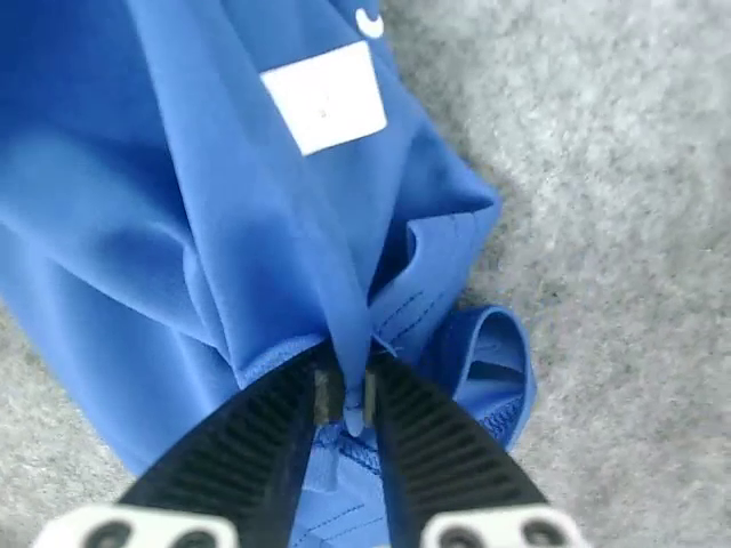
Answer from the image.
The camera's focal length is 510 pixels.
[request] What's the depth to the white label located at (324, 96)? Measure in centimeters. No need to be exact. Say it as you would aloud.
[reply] Twelve centimetres.
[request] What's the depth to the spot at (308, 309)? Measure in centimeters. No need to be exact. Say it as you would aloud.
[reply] Thirteen centimetres.
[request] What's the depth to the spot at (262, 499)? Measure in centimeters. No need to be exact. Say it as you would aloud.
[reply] Eight centimetres.
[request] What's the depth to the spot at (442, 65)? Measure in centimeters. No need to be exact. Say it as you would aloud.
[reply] Twelve centimetres.
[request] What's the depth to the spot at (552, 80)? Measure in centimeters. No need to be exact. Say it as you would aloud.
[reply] Twelve centimetres.
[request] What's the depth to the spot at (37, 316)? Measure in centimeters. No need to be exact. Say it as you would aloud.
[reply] Fifteen centimetres.
